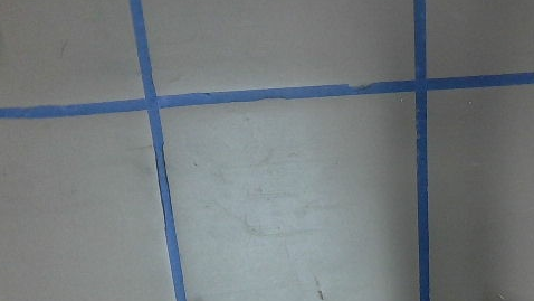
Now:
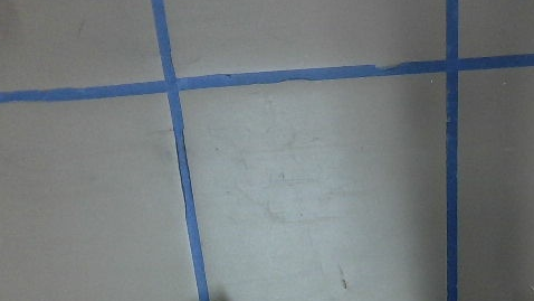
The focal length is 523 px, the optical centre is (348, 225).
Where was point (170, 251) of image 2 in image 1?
[149, 264]
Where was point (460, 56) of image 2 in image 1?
[428, 76]
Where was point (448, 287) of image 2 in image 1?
[421, 296]
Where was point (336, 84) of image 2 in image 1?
[311, 102]
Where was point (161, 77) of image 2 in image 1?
[142, 95]
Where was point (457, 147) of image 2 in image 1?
[427, 162]
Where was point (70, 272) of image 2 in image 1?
[50, 286]
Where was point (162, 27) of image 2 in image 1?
[143, 47]
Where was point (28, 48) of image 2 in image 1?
[11, 67]
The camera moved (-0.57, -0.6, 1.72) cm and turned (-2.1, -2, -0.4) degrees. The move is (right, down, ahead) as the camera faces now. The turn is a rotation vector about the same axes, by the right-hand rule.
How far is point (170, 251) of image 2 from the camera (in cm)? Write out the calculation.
Same point in image 1: (149, 264)
Lens distortion: small
Without the rotation = (149, 264) rotated by (2.1, 2, 0.4) degrees = (170, 243)
Shift in y = 243 - 251 = -8 px, too small to triangulate
Depth by eye ≈ 49.0 cm
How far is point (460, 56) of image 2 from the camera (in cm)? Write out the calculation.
Same point in image 1: (428, 76)
Lens distortion: small
Without the rotation = (428, 76) rotated by (2.1, 2, 0.4) degrees = (449, 55)
Shift in x = 449 - 460 = -11 px
Pixels from centre = 449 - 348 = 101 px
Depth = (focal length * move right - pixels from centre * move ahead) / shift = (523 * (-0.57) - 101 * 1.72) / (-11) = (-298.11 - 173.72) / (-11) = -471.83 / (-11) = 42.9 cm
